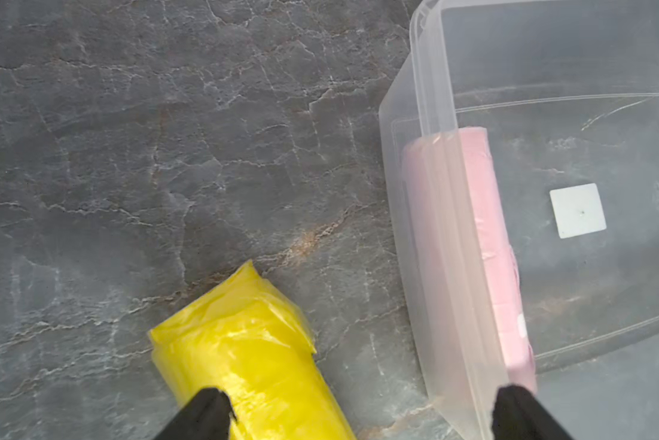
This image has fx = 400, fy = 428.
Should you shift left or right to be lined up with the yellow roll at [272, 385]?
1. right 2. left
2. left
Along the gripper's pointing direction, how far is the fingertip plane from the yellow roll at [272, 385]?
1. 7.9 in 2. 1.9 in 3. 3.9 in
2. 1.9 in
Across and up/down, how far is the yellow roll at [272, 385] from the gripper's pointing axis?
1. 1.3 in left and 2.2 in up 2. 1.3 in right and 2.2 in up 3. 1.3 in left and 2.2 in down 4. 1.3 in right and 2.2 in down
3. 1.3 in left and 2.2 in down
